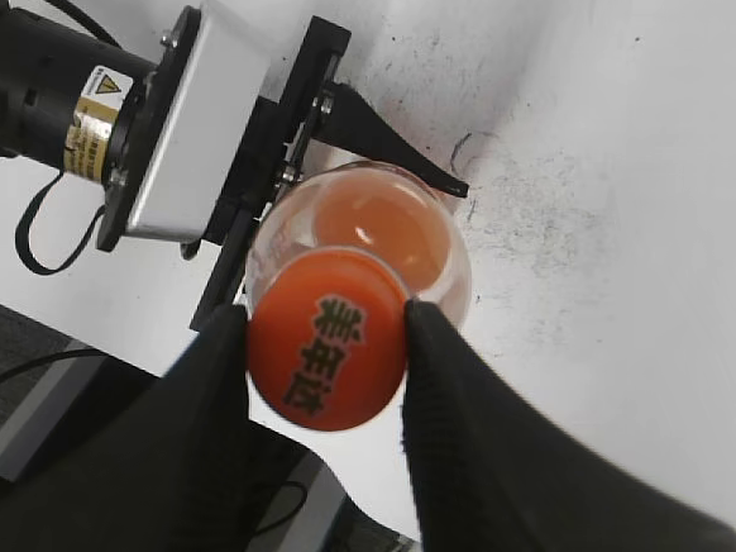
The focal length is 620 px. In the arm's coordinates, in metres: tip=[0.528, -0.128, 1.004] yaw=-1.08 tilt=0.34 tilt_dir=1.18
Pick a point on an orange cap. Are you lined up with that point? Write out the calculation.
Orange cap: at (328, 356)
Spot straight below the gripper: (328, 355)
Error right in the picture ≈ 0.002 m
Error up in the picture ≈ 0.004 m
Picture right, in the arm's axes = (cos(yaw), sin(yaw)) = (cos(-1.08), sin(-1.08)) = (0.471, -0.882)
Picture up, in the arm's axes = (-sin(yaw), cos(yaw)) = (0.882, 0.471)
Move = error right × picture right + error up × picture up = 0.002 × (0.471, -0.882) + 0.004 × (0.882, 0.471) = (0.004, 0.000) m
Target = tip + move = (0.528, -0.128) + (0.004, 0.000) = (0.532, -0.128) m
Length of the move = √(0.004² + 0.000²) = 0.004 m
Lined up (within 0.02 m)? 0.004 < 0.02, so yes
